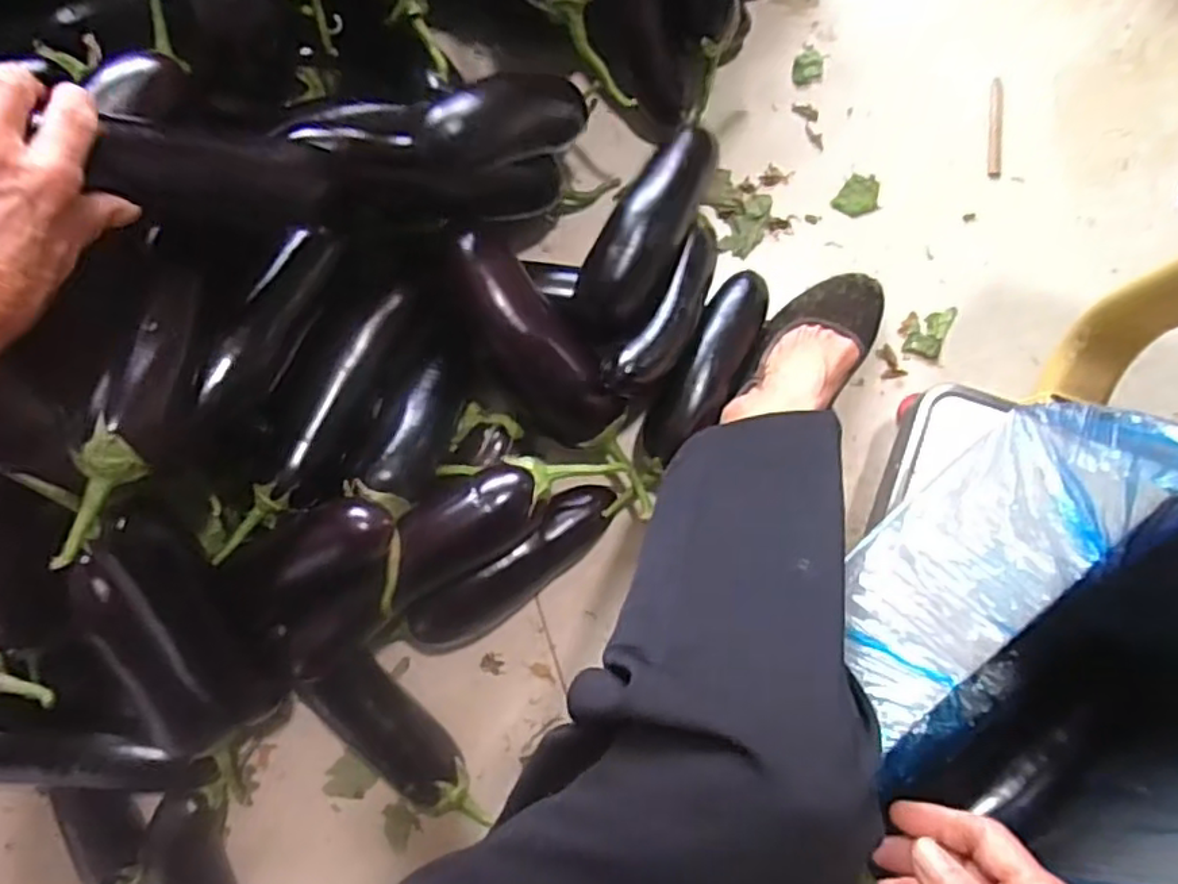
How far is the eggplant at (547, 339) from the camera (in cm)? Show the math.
Endpoints: (450, 243), (601, 432)
True size ≈ 20.2 cm
Apparent size = sqrt((601 - 450)^2 + (432 - 243)^2) = 242 px
Focal length ≈ 750 px
Depth = focal length * true size / apparent size = 750 * 20.2 / 242 = 62.6 cm
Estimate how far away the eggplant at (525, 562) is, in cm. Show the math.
Endpoints: (414, 645), (614, 495)
True size ≈ 22.4 cm
Apparent size = sqrt((614 - 414)^2 + (645 - 495)^2) = 250 px
Depth = focal length * true size / apparent size = 750 * 22.4 / 250 = 67.2 cm
